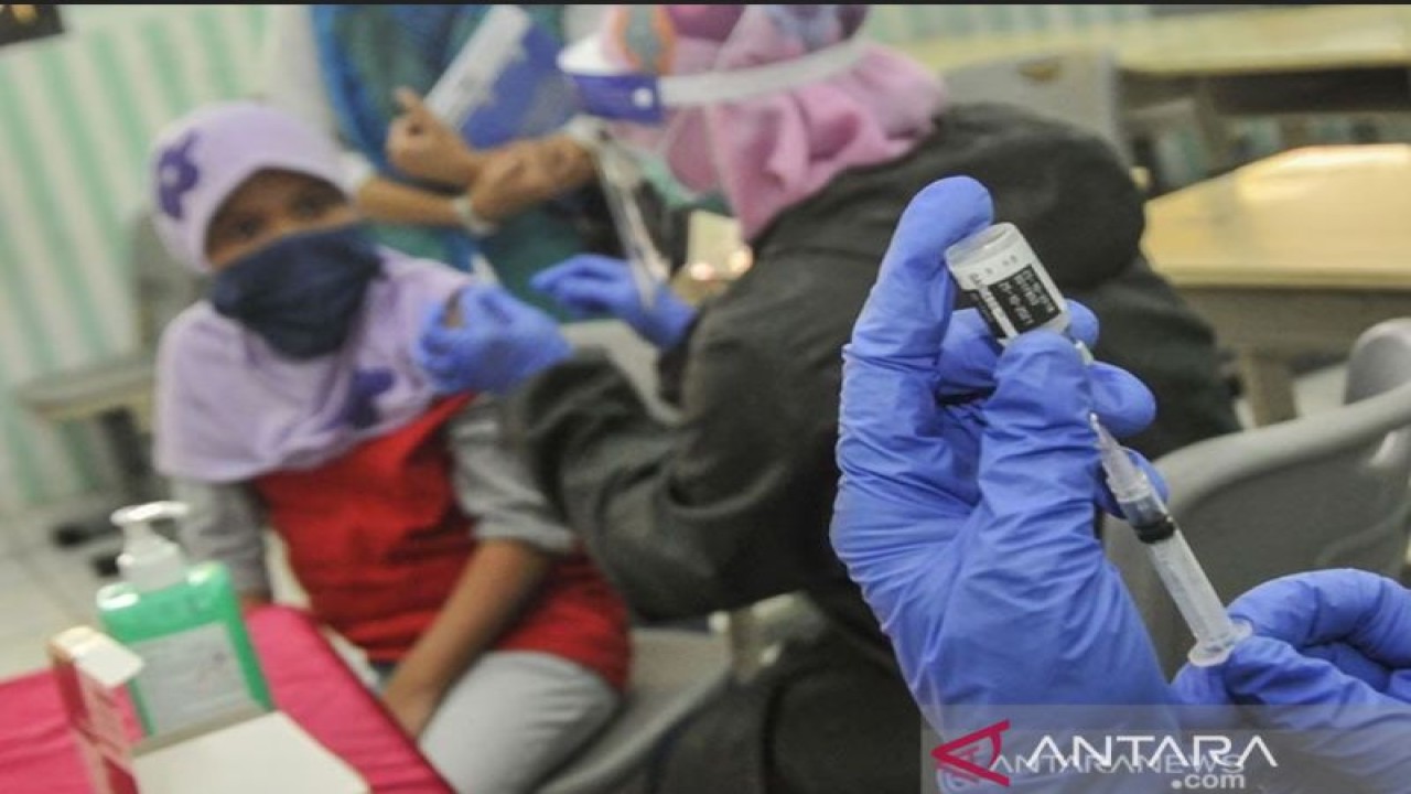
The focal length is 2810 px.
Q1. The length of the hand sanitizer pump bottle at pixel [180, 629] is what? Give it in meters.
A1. My estimate is 0.15 m.

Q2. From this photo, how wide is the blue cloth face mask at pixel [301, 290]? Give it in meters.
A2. About 0.15 m.

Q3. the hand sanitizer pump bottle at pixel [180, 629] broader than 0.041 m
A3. yes

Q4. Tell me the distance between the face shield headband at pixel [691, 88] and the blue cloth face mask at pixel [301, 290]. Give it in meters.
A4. I'd say 0.47 m.

